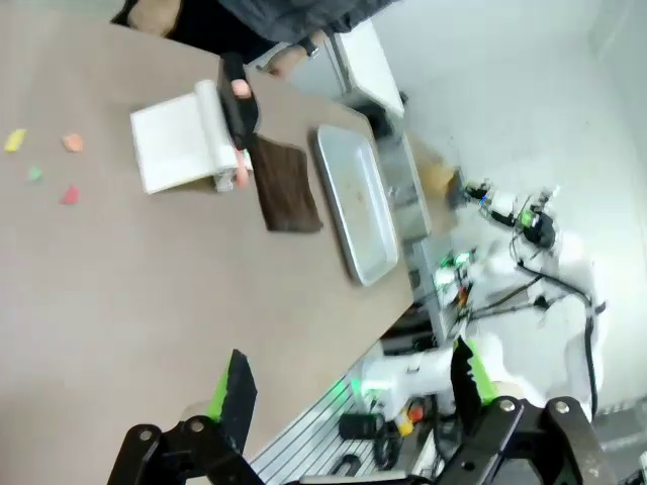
[INFO] pixel [257, 314] distance from lens: 513 millimeters
[INFO] camera range to the table at [153, 284]: 371 millimeters
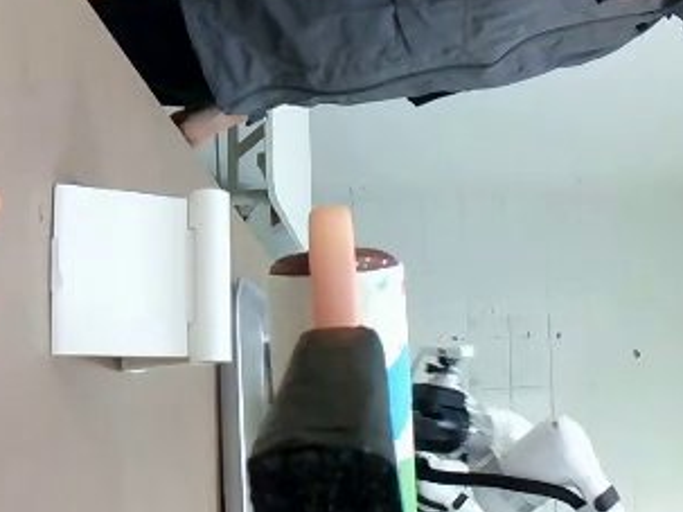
[INFO] pixel [64, 443] distance from lens: 461 millimeters
[INFO] camera range to pixel [413, 168]: 4177 millimeters
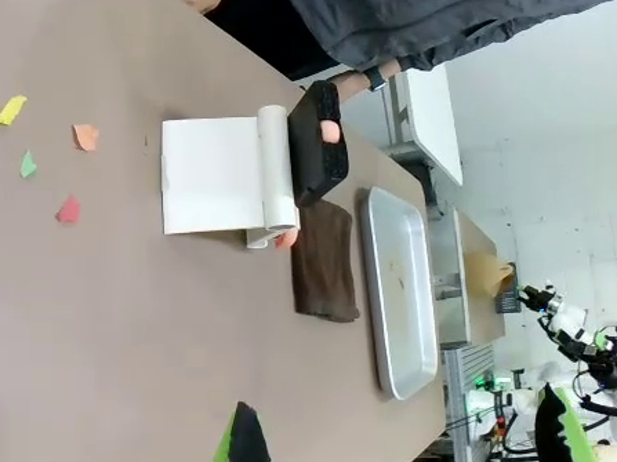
[INFO] the scraps at [66, 211] distance from lens: 330 millimeters
[INFO] camera range to pixel [300, 109]: 407 millimeters
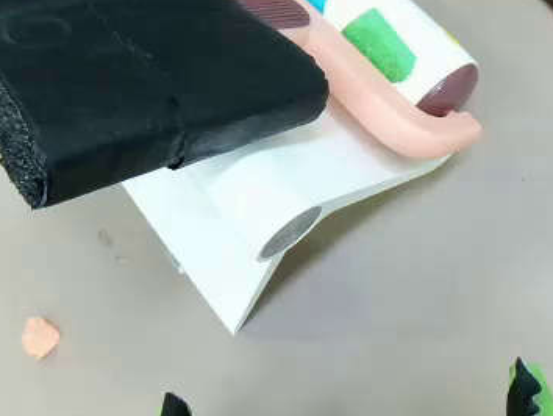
[INFO] the roller at [367, 32] distance from lens: 181 millimeters
[INFO] camera range to pixel [319, 14]: 186 millimeters
